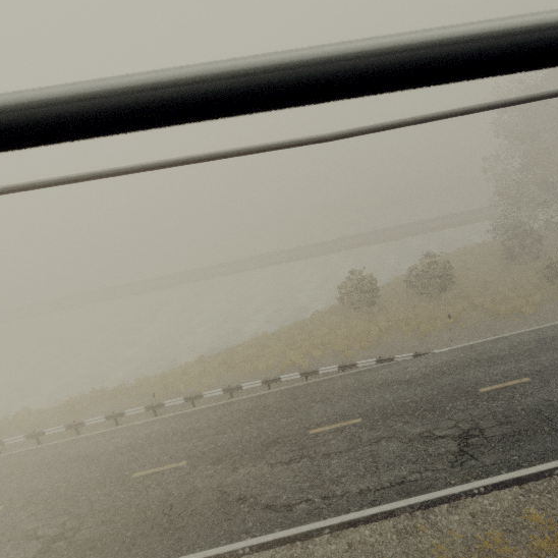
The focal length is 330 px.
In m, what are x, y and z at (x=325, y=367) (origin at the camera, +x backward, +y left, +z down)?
(-18.55, -2.64, 4.93)

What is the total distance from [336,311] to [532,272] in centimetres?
1472

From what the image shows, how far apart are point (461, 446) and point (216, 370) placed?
13.3 m

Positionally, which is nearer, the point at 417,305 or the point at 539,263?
the point at 417,305

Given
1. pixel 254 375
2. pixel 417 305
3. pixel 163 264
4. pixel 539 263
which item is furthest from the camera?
pixel 163 264

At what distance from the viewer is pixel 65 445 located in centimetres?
1671

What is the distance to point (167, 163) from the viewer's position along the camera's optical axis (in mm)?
2870

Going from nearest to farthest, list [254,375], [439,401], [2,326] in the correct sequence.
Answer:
1. [439,401]
2. [254,375]
3. [2,326]

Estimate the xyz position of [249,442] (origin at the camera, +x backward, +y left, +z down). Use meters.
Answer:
(-14.03, 1.19, 6.82)

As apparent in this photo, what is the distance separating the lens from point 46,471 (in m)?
15.1

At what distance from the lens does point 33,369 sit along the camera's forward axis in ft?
95.2

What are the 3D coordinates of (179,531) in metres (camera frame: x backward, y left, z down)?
(-11.13, 3.23, 8.21)

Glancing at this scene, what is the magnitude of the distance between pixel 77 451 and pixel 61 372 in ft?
45.1

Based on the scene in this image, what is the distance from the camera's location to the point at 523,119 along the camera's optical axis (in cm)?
2462

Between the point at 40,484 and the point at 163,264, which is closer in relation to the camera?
the point at 40,484

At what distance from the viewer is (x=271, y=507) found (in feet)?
36.6

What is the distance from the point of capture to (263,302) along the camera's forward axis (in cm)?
3214

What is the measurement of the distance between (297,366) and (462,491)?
10102mm

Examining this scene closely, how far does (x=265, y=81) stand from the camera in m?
0.44

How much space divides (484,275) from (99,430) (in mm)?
27511

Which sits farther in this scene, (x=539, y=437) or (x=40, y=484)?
(x=40, y=484)
